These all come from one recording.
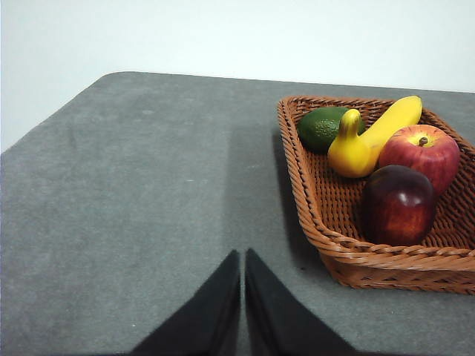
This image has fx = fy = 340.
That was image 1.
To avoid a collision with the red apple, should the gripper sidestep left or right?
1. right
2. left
2
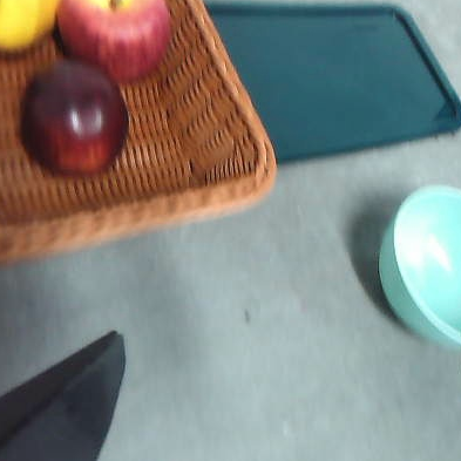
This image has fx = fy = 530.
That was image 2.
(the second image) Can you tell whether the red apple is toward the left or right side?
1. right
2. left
2
